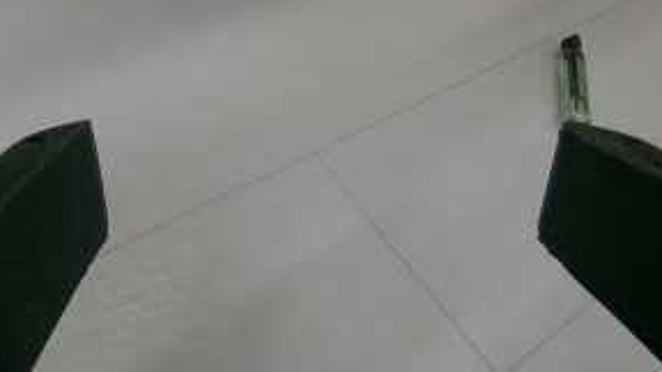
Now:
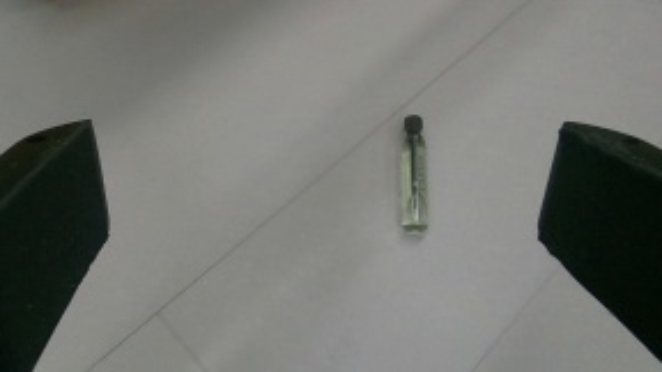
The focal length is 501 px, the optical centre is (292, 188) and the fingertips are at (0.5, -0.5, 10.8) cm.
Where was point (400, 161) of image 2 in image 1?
[557, 71]
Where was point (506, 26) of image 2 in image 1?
out of view
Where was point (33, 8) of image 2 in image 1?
out of view
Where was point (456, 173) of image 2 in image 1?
[613, 93]
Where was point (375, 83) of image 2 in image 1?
[530, 11]
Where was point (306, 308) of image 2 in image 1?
[464, 177]
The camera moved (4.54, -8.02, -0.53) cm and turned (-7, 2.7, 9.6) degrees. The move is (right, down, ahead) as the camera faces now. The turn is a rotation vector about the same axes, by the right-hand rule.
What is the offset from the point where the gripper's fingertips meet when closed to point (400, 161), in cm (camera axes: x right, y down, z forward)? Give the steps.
Same point in image 1: (557, 71)
Lens distortion: small
Corrected for the turn = (557, 71) rotated by (7, -2.7, -9.6) degrees = (509, -34)
Disparity in y = -34 - 161 = -195 px
Pixels from centre = -34 - 188 = -222 px
Depth = (focal length × move down - pixels from centre × move ahead) / disparity = (501 × (-8.02) - (-222) × (-0.53)) / (-195) = (-4018.02 - 117.66) / (-195) = -4135.68 / (-195) = 21.2 cm
Right of the camera = (x - centre x) × depth / focal length = (400 - 292) × 21.2 / 501 = 4.6 cm
Down from the camera = (y - centre y) × depth / focal length = (161 - 188) × 21.2 / 501 = -1.1 cm
From the fingertips = (right, down, depth) - fingertips = (4.6, -1.1, 21.2) - (0.5, -0.5, 10.8) = (4.1, -0.6, 10.4) cm
If I closed now, would that point be between the fingertips? no
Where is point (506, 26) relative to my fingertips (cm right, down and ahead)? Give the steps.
Same point in image 1: out of view, so can't triangulate
Depth ≈ 25.7 cm
Right of the camera ≈ 11.1 cm
Down from the camera ≈ -8.4 cm
From the fingertips = (right, down, depth) - fingertips = (11.1, -8.4, 25.7) - (0.5, -0.5, 10.8) = (10.6, -7.9, 14.9) cm
If I closed now, would that point be between the fingertips? no
